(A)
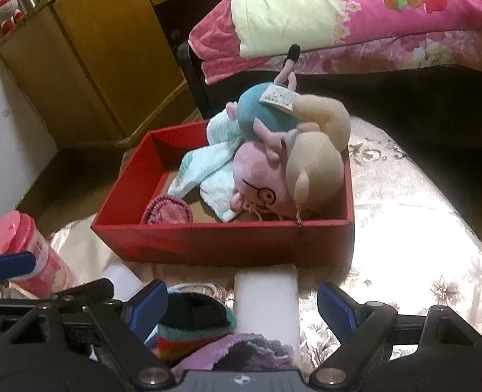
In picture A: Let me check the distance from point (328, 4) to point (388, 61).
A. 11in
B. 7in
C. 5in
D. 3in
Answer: C
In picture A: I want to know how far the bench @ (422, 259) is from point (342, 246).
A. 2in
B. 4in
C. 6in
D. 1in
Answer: B
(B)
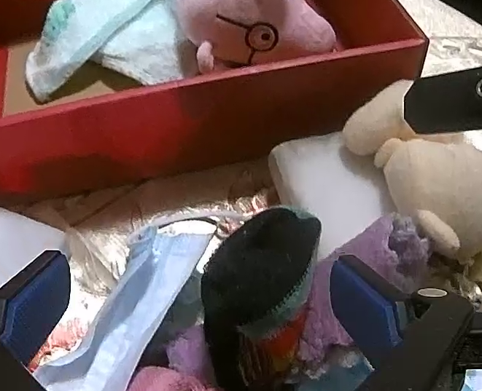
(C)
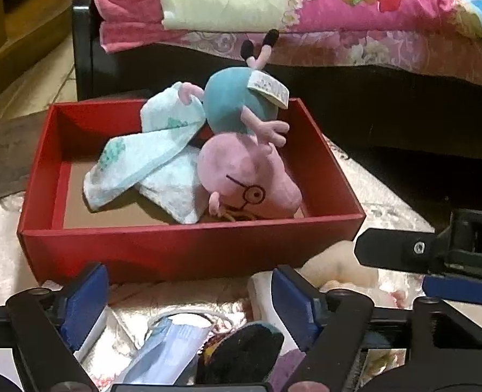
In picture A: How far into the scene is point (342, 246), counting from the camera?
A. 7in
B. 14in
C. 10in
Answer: C
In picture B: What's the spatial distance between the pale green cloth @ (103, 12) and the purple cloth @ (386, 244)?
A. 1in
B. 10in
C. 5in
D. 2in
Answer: B
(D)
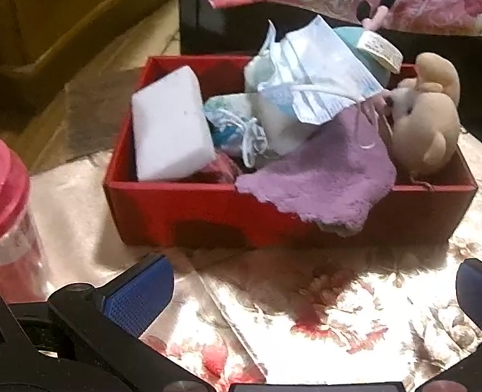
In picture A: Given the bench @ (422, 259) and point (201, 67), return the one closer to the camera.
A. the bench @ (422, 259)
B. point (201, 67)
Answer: A
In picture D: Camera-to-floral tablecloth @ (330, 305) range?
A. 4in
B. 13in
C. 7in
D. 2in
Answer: B
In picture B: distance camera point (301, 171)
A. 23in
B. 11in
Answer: B
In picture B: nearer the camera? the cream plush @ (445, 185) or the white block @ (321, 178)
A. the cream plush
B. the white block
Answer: A
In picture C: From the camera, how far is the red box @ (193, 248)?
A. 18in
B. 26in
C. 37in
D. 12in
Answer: D
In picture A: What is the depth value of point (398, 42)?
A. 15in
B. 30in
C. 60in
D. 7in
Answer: A
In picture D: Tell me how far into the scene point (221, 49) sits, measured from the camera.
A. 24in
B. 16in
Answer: A
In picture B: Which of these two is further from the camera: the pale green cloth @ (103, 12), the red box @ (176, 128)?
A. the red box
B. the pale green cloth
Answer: B
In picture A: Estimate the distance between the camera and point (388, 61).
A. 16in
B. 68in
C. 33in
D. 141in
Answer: A
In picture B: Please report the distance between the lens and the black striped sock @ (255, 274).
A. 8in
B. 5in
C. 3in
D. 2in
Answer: A
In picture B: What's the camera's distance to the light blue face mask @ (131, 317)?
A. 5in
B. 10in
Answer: B
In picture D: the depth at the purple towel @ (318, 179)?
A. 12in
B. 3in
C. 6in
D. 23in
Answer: A
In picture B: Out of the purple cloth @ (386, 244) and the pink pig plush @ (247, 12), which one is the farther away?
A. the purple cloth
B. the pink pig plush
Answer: B
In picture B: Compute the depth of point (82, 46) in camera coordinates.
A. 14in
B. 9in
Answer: A
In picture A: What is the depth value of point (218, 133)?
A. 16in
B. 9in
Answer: A
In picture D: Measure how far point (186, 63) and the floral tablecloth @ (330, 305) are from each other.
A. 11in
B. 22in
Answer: A
